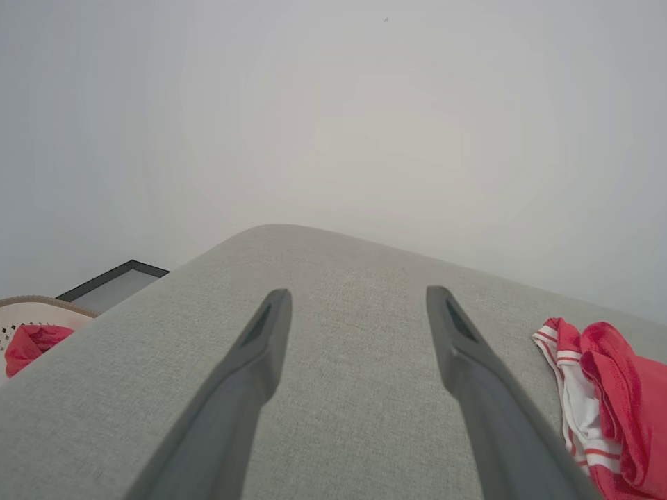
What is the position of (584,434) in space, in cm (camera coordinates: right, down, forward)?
(19.2, 14.2, 24.3)

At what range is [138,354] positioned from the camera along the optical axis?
30.1 centimetres

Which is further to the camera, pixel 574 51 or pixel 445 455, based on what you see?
pixel 574 51

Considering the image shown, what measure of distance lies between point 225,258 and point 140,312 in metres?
0.125

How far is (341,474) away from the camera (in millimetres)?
223

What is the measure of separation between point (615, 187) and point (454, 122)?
307 mm

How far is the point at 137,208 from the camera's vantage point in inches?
36.74

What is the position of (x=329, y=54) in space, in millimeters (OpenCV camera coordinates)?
(-7, -351, 599)

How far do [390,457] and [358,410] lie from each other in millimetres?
40

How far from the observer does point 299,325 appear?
33.6 cm

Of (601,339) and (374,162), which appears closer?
(601,339)

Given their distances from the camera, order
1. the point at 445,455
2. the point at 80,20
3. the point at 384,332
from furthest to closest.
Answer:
the point at 80,20, the point at 384,332, the point at 445,455

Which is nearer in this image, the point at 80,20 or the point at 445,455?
the point at 445,455

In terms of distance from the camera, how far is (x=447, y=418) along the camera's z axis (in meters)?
0.255

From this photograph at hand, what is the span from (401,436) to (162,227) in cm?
88.0

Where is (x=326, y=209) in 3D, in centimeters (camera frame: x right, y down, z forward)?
(-1.6, -8.9, 74.9)

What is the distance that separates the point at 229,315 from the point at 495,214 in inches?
20.76

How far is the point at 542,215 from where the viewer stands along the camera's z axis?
611mm

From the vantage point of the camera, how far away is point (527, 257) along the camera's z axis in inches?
25.88

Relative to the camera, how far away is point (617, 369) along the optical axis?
26.1 cm

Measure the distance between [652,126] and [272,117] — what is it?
67.5 cm

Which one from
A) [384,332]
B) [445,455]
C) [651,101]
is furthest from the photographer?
[651,101]

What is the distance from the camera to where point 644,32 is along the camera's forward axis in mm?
434
